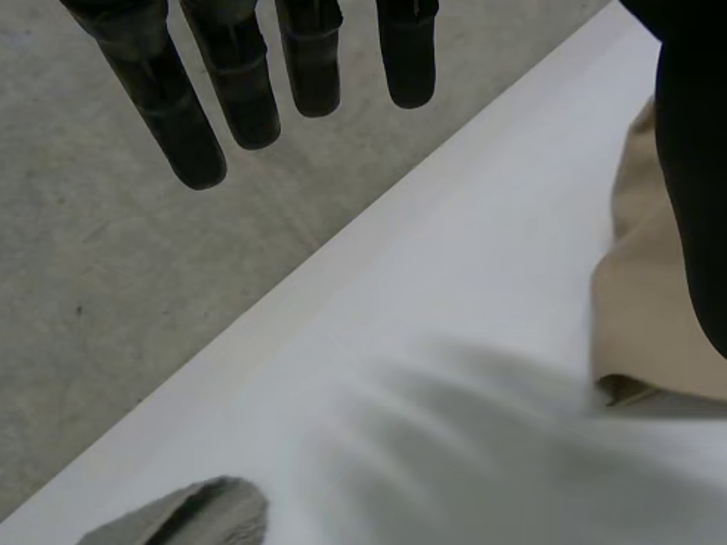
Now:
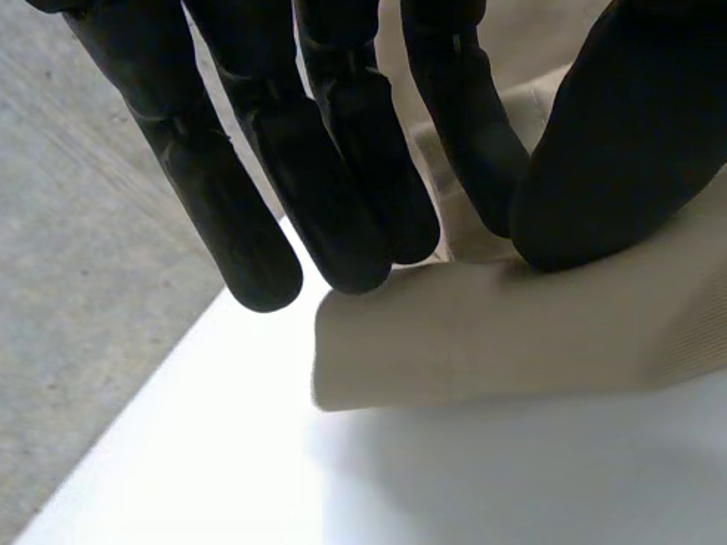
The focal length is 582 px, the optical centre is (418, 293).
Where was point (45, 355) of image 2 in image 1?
[164, 287]
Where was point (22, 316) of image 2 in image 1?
[154, 256]
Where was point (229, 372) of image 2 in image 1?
[295, 339]
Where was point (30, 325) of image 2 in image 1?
[158, 263]
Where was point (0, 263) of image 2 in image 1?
[146, 213]
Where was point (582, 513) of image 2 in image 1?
[449, 481]
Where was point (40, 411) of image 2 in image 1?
[154, 329]
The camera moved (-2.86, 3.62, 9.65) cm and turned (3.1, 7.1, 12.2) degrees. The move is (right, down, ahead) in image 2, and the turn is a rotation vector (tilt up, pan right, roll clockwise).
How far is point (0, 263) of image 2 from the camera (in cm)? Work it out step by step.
Same point in image 1: (146, 213)
Lens distortion: small
Without the rotation = (146, 213) rotated by (-3.1, -7.1, -12.2) degrees = (45, 311)
Parallax in y = 311 - 263 = 48 px
Pixels from centre = 311 - 293 = 18 px
Depth = (focal length * move down - pixels from centre * move ahead) / parallax = (582 * 3.62 - 18 * 9.65) / 48 = (2106.84 - 173.7) / 48 = 1933.14 / 48 = 40.3 cm
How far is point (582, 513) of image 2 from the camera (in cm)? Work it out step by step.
Same point in image 1: (449, 481)
Lens distortion: small
Without the rotation = (449, 481) rotated by (-3.1, -7.1, -12.2) degrees = (420, 512)
Parallax in x = 420 - 582 = -162 px
Pixels from centre = 420 - 418 = 2 px
Depth = (focal length * move right - pixels from centre * move ahead) / parallax = (582 * (-2.86) - 2 * 9.65) / (-162) = (-1664.52 - 19.3) / (-162) = -1683.82 / (-162) = 10.4 cm
